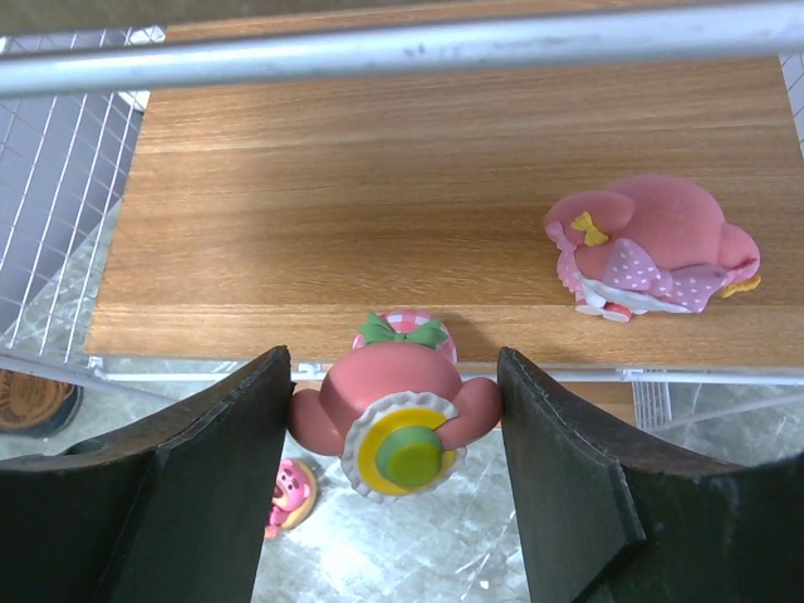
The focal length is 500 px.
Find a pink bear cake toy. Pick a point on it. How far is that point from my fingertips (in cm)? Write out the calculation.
Where the fingertips would meet: at (394, 360), depth ≈ 14.9 cm
Pink bear cake toy: at (648, 244), depth ≈ 13.0 cm
Forward = object depth − fingertip depth = 13.0 − 14.9 = -1.9 cm
Right of the fingertips ≈ 6.8 cm
Down from the fingertips ≈ -3.3 cm
Distance = √(forward² + right² + down²) = √((-1.9)² + 6.8² + (-3.3)²) = 7.8 cm
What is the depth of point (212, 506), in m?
0.091
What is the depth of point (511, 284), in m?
0.189
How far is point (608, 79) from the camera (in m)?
0.212
